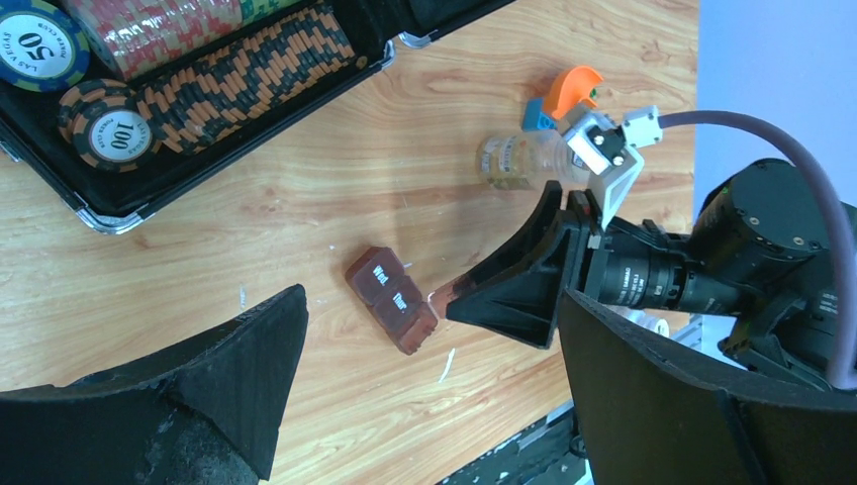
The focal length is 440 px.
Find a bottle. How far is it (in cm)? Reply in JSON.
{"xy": [528, 159], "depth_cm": 35.7}
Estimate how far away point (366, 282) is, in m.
0.314
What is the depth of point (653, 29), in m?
0.588
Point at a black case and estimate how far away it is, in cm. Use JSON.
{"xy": [114, 201], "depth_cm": 21.0}
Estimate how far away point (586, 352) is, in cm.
12.2
